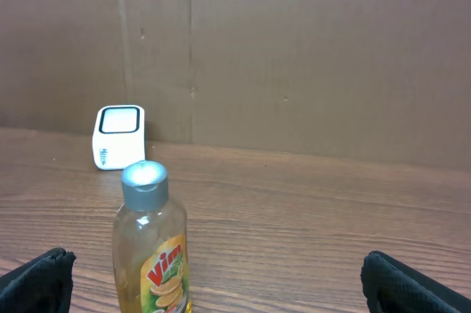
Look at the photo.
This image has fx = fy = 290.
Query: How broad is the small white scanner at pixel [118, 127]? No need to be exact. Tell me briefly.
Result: Best guess: 9 cm.
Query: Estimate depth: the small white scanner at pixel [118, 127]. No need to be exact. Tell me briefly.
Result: Roughly 53 cm from the viewpoint.
